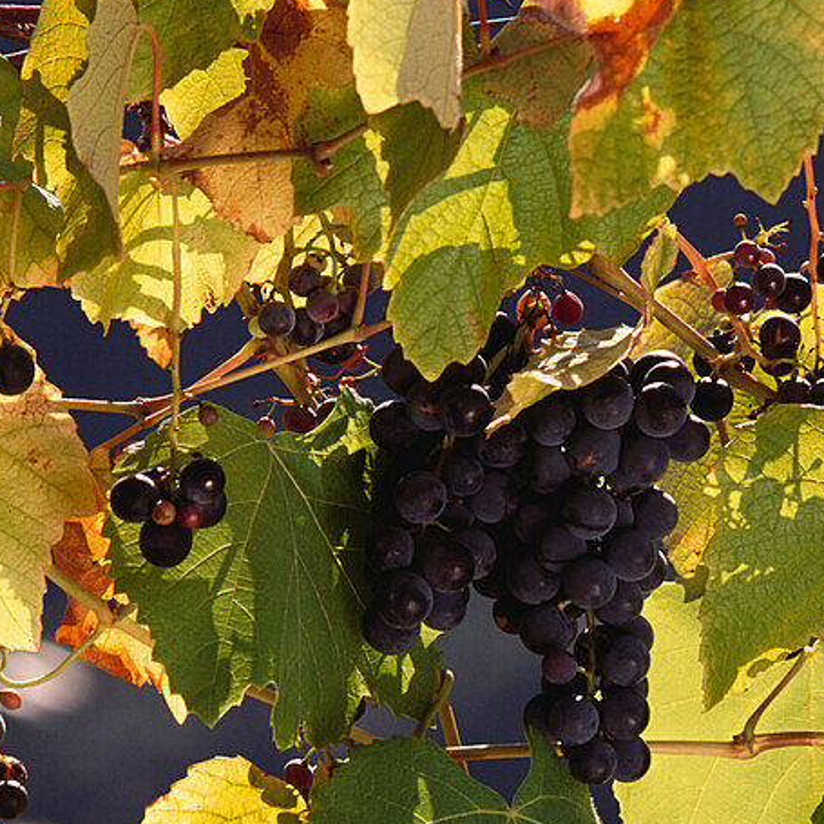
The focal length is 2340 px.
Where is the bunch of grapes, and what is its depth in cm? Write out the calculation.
Location: (538, 529)
Opposite edges: (495, 323), (611, 776)
Size in pixels = √((611 − 495)² + (776 − 323)²) = 468 px
True size ≈ 12.8 cm
Distance = focal length × true size / size in pixels = 2340 × 12.8 / 468 = 64.0 cm
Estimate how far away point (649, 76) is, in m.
0.539
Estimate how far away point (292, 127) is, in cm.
61.7
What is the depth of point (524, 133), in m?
0.582
